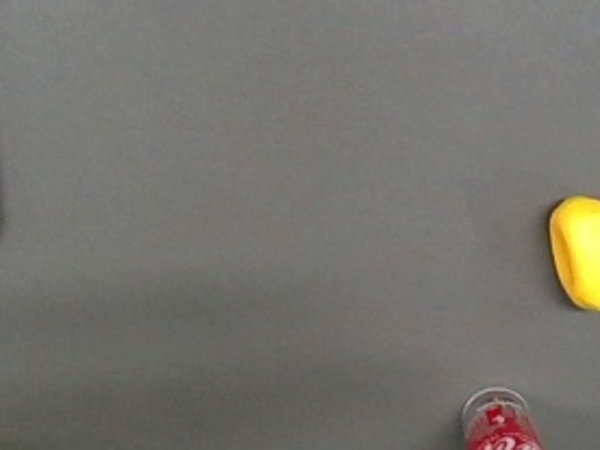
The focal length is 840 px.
- lens-to-surface at (x=72, y=429) distance: 66cm.
- lens-to-surface at (x=214, y=64) distance: 59cm.
- lens-to-surface at (x=331, y=170) distance: 60cm.
- lens-to-surface at (x=211, y=364) distance: 64cm.
